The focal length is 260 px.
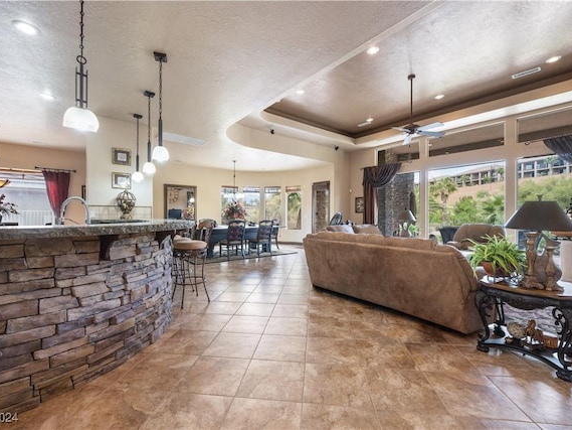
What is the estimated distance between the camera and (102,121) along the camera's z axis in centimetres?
471

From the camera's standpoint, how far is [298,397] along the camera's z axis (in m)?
1.70

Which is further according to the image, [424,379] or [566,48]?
[566,48]

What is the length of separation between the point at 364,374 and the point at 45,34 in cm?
422

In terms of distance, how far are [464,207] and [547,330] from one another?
14.6 ft

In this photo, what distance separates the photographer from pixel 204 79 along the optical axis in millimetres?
3420

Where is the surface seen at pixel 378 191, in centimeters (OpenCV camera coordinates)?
(298, -75, 837)

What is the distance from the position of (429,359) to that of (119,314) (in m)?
2.55

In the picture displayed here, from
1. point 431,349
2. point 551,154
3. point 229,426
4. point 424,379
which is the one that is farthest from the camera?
point 551,154

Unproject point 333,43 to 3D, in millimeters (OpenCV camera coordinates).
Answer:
(493, -1799, 2721)

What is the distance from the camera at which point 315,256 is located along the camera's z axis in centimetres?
406

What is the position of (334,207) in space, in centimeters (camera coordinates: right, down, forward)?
(165, -24, 889)

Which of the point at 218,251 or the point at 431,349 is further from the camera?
the point at 218,251

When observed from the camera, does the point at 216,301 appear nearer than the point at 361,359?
No

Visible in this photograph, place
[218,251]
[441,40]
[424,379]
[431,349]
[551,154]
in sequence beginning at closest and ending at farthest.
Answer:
[424,379] → [431,349] → [441,40] → [551,154] → [218,251]

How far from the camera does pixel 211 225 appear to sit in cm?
637

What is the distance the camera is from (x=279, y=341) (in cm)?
244

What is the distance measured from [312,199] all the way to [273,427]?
860 centimetres

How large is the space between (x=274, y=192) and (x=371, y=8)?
8.79 metres

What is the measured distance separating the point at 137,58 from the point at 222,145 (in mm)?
3716

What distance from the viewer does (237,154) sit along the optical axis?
7.57 metres

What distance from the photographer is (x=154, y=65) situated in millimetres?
3094

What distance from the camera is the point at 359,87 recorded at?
16.6ft
